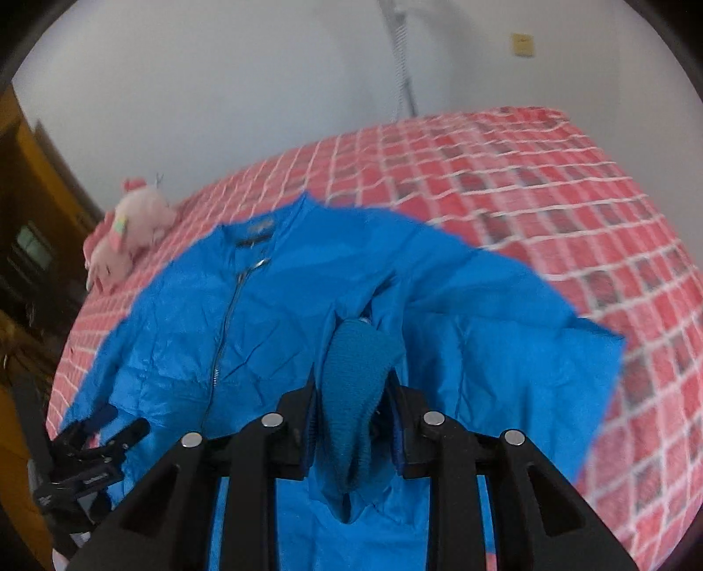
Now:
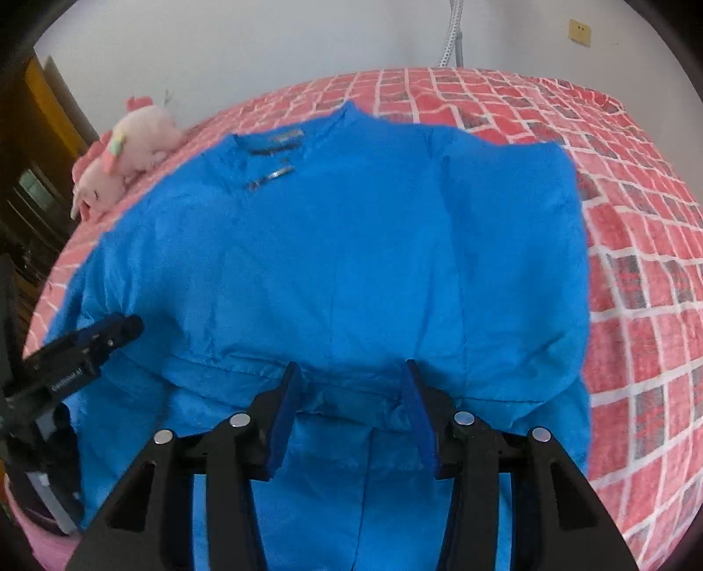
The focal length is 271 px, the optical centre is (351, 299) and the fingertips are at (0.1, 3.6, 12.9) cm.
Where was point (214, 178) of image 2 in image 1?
[210, 267]
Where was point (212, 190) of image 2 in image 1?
[210, 278]
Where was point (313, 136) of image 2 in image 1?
[281, 228]
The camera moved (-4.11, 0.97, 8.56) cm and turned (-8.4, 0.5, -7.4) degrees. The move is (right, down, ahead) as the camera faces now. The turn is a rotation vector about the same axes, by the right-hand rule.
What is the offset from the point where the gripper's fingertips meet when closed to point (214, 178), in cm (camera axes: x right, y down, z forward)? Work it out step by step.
In image 1: (210, 267)
Lens distortion: too large to triangulate
Depth by eye ≈ 23.4 cm
Right of the camera ≈ -14.2 cm
Down from the camera ≈ -12.5 cm
From the fingertips = (right, down, depth) - fingertips = (-14.2, -12.5, 23.4) - (0.1, 3.6, 12.9) = (-14.3, -16.1, 10.5) cm
Between the fingers? no
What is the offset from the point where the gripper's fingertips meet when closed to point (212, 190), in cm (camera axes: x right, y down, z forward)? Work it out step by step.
In image 1: (210, 278)
Lens distortion: too large to triangulate
Depth by eye ≈ 22.7 cm
Right of the camera ≈ -13.8 cm
Down from the camera ≈ -10.8 cm
From the fingertips = (right, down, depth) - fingertips = (-13.8, -10.8, 22.7) - (0.1, 3.6, 12.9) = (-13.9, -14.4, 9.8) cm
Between the fingers? no
